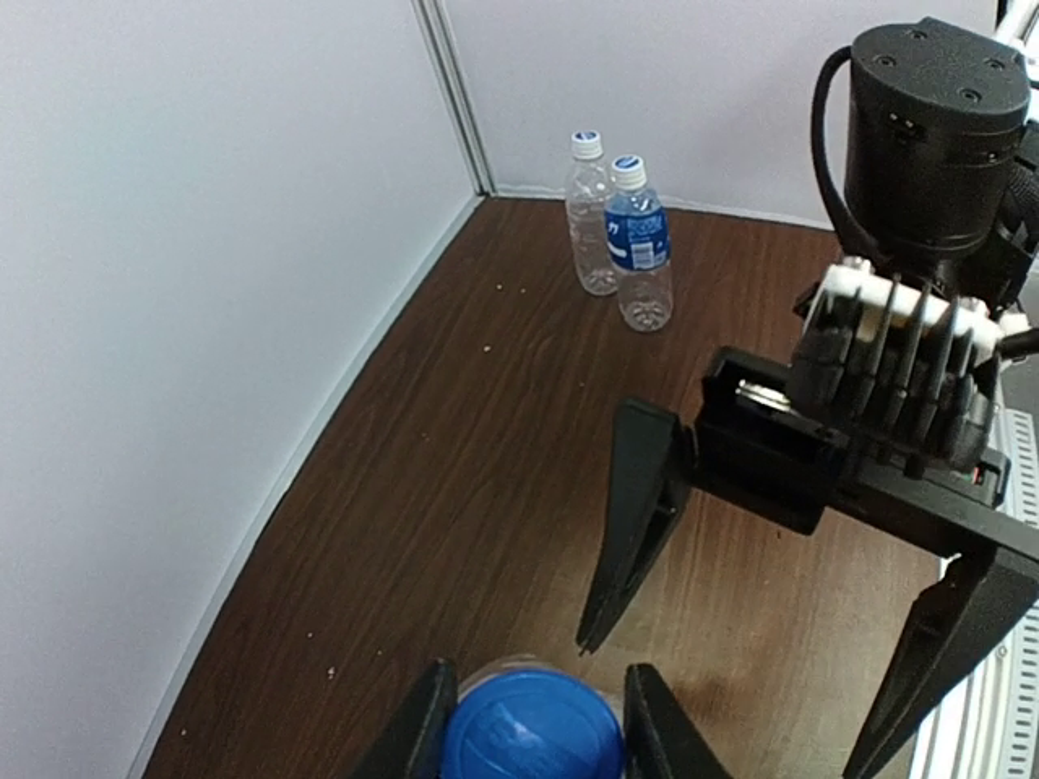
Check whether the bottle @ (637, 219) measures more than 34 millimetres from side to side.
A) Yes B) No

A)

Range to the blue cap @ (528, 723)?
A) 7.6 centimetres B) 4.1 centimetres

A)

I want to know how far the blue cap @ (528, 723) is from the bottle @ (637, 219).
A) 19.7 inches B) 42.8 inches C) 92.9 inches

A)

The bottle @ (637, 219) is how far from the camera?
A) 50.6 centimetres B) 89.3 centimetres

A)

